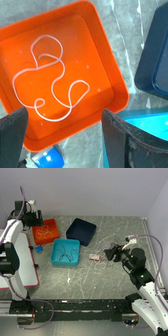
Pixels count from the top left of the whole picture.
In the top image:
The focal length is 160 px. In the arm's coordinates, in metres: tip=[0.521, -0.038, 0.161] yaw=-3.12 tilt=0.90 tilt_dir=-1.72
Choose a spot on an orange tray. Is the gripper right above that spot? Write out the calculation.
Orange tray: at (117, 71)
Going straight down, the gripper lands at: (51, 100)
Error right in the picture ≈ 0.102 m
Error up in the picture ≈ 0.050 m
Picture right, in the arm's axes = (cos(yaw), sin(yaw)) = (cos(-3.12), sin(-3.12)) = (-1.000, -0.022)
Picture up, in the arm's axes = (-sin(yaw), cos(yaw)) = (0.022, -1.000)
Move = error right × picture right + error up × picture up = 0.102 × (-1.000, -0.022) + 0.050 × (0.022, -1.000) = (-0.101, -0.052) m
New position = tip + move = (0.521, -0.038) + (-0.101, -0.052) = (0.420, -0.090) m
Length of the move = √((-0.101)² + (-0.052)²) = 0.114 m
Lined up (within 0.02 m)? 0.114 ≥ 0.02, so no
